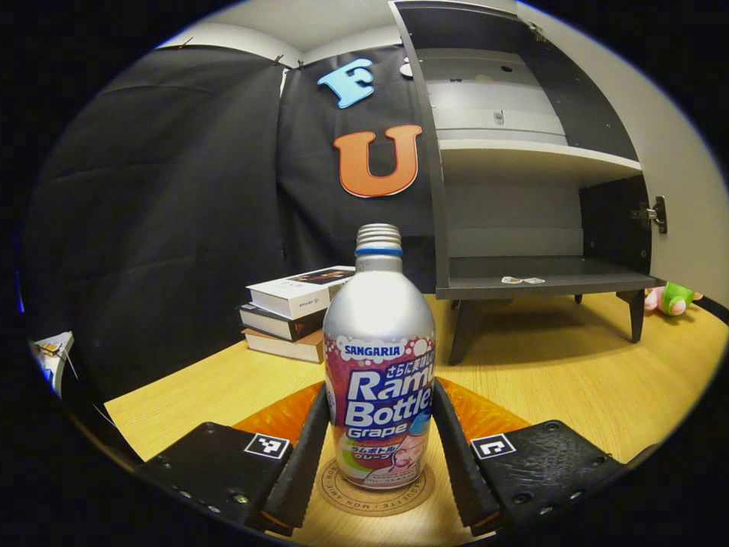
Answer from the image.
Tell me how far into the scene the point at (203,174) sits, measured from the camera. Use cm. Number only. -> 59.8
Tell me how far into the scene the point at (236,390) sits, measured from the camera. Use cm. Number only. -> 27.6
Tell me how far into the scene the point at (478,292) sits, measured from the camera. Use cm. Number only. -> 25.8
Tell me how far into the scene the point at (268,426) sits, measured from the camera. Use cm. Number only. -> 8.6
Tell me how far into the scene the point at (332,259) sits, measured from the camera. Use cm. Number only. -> 81.4
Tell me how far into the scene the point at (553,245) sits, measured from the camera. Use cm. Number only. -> 40.2
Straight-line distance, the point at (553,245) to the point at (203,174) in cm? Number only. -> 99.7
